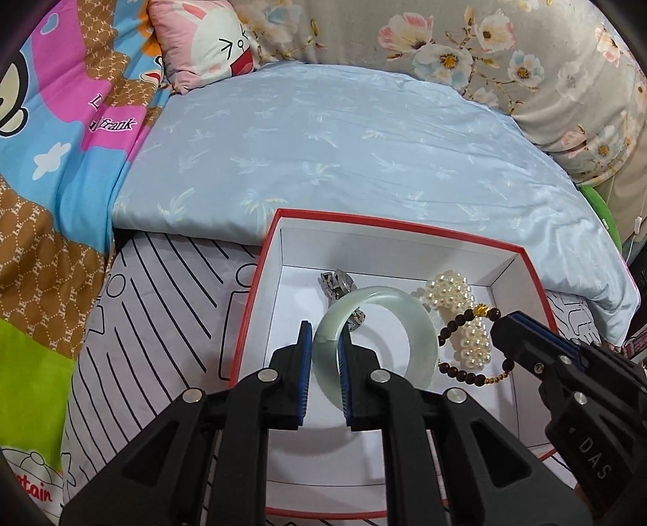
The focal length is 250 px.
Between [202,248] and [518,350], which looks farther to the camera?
[202,248]

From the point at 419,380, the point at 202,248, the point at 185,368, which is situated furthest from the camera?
the point at 202,248

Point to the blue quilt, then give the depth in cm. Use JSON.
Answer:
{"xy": [343, 142], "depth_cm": 31.0}

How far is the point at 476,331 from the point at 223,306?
208 millimetres

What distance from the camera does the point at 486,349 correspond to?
16.7cm

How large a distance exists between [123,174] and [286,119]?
25.2 centimetres

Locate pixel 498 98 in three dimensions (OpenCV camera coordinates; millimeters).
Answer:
(684, -643, 627)

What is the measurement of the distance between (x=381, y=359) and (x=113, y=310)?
240mm

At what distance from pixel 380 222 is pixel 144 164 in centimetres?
29.9

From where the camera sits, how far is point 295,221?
0.181 metres

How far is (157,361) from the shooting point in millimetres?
150

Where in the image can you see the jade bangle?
(375,336)

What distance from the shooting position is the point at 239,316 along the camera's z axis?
0.602ft

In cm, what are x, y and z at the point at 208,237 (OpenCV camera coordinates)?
(-10.6, -2.3, 21.2)

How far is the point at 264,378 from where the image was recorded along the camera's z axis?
0.077 metres

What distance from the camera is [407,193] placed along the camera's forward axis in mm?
255

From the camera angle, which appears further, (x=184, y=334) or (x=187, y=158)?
(x=187, y=158)

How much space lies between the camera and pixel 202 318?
17.8 centimetres

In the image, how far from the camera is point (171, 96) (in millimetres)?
435
